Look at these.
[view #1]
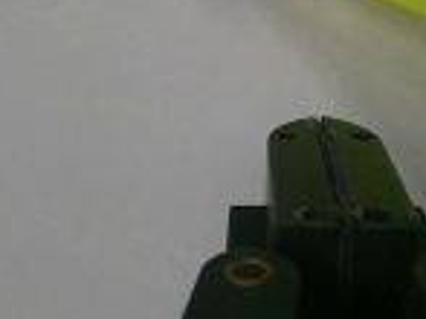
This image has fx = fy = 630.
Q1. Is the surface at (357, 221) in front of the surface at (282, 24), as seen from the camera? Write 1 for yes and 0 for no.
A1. 1

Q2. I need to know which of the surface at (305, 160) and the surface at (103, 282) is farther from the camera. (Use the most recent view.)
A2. the surface at (103, 282)

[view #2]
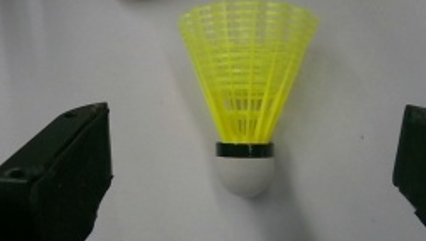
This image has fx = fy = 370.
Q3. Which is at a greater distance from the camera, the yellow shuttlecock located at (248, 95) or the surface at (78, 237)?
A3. the yellow shuttlecock located at (248, 95)

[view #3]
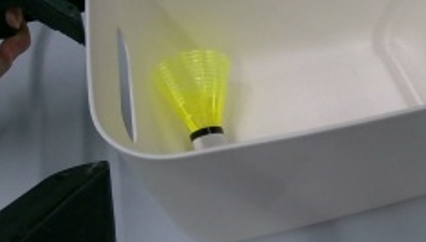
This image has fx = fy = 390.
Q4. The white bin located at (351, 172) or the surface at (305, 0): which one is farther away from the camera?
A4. the surface at (305, 0)

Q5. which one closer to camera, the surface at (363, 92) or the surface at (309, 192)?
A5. the surface at (309, 192)

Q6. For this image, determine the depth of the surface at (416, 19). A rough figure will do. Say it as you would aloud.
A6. three hundred thirty-four millimetres

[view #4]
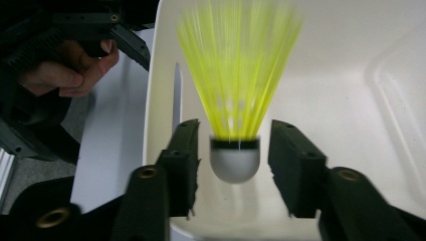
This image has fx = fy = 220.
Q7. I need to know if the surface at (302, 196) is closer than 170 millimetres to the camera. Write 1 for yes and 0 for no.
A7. 1

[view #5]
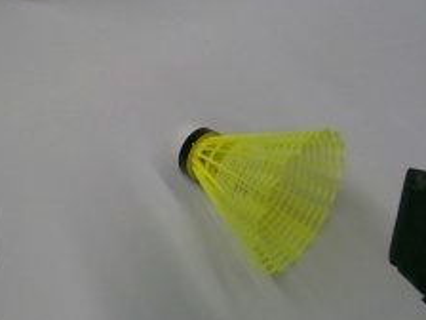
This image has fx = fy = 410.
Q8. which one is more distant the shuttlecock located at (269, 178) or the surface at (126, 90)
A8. the surface at (126, 90)

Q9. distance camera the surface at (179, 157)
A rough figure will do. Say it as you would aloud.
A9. two hundred three millimetres

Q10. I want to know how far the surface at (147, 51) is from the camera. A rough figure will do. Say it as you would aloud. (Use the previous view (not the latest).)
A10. one hundred sixty-six millimetres

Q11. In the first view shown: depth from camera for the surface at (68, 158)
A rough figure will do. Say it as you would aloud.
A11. one hundred forty-nine millimetres

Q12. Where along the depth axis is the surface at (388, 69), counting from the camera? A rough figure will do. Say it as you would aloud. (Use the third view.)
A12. three hundred forty-six millimetres

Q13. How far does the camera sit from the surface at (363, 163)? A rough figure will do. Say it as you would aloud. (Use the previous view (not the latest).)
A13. two hundred thirty-one millimetres

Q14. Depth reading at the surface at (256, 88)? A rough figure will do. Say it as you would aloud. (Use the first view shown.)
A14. one hundred forty-two millimetres

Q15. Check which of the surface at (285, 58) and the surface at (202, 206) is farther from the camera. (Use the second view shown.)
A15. the surface at (202, 206)

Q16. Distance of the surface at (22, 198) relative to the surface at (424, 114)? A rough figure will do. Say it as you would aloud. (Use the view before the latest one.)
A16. six hundred seventy-one millimetres

